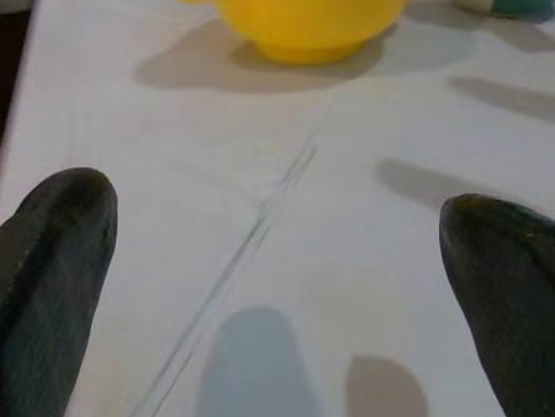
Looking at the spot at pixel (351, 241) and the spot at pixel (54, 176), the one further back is the spot at pixel (351, 241).
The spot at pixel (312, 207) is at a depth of 17.8 cm.
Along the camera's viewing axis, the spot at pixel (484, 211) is 9.3 cm out.
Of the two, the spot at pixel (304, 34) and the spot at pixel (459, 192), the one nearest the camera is the spot at pixel (459, 192).
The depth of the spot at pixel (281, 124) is 21.8 cm.
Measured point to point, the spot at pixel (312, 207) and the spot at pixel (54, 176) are 10.4 cm apart.
